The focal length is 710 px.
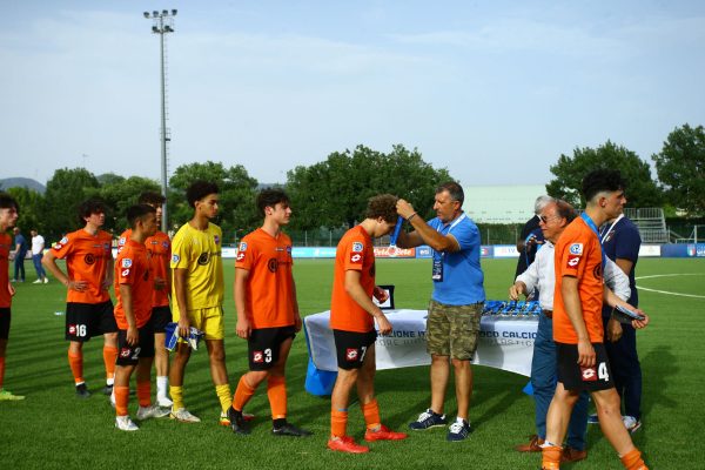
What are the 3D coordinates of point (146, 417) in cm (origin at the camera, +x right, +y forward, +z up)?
(-193, 668, -171)

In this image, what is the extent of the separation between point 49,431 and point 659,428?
530cm

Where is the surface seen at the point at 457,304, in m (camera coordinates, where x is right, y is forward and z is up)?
(0.91, 6.18, -0.61)

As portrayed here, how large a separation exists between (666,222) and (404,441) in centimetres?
6186

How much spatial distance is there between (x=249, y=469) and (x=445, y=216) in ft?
8.79

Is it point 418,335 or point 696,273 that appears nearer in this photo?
point 418,335

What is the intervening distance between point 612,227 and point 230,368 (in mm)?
5339

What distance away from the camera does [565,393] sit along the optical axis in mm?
4684

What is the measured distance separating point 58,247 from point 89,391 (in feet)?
5.40

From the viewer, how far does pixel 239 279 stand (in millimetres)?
5824

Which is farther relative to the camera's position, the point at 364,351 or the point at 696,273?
the point at 696,273

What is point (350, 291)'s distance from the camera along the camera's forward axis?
17.7 feet

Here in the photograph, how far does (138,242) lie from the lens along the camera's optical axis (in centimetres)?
664

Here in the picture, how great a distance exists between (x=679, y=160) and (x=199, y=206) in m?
81.5

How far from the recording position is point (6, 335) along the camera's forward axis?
768cm

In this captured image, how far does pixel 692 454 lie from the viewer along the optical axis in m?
5.42

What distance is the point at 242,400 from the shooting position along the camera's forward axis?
6.05 meters

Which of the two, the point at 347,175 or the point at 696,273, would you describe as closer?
the point at 696,273

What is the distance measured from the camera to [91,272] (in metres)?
7.82

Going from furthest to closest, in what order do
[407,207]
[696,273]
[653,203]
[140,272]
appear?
[653,203] → [696,273] → [140,272] → [407,207]

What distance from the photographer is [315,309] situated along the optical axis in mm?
15891

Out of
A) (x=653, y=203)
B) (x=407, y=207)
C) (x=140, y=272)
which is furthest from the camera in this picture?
(x=653, y=203)

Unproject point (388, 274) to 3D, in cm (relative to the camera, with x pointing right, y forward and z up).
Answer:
(144, 2864, -158)
